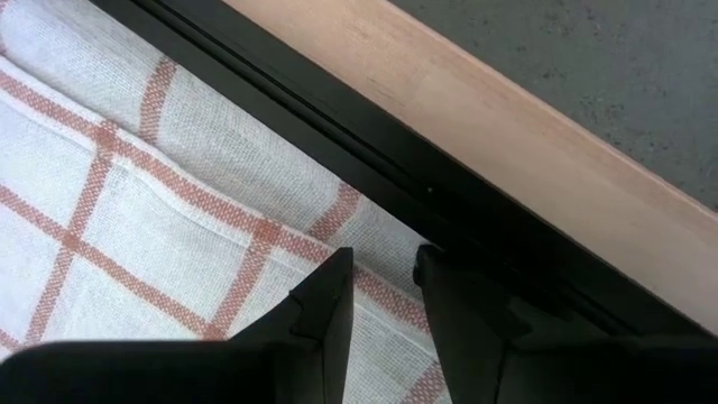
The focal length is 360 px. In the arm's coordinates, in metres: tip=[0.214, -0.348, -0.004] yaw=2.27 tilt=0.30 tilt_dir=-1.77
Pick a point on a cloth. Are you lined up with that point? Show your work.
Cloth: pixel (173, 217)
Going straight down, the gripper lands at: (390, 264)
Error right in the picture ~ -0.072 m
Error up in the picture ~ 0.012 m
Picture right, in the arm's axes = (cos(yaw), sin(yaw)) = (cos(2.27), sin(2.27)) = (-0.644, 0.765)
Picture up, in the arm's axes = (-sin(yaw), cos(yaw)) = (-0.765, -0.644)
Move = error right * picture right + error up * picture up = -0.072 * (-0.644, 0.765) + 0.012 * (-0.765, -0.644) = (0.037, -0.063) m
Target = tip + move = (0.214, -0.348) + (0.037, -0.063) = (0.251, -0.411) m
Distance to move = sqrt(0.037**2 + (-0.063)**2) = 0.073 m
Lined up (within 0.02 m)? 0.073 >= 0.02, so no
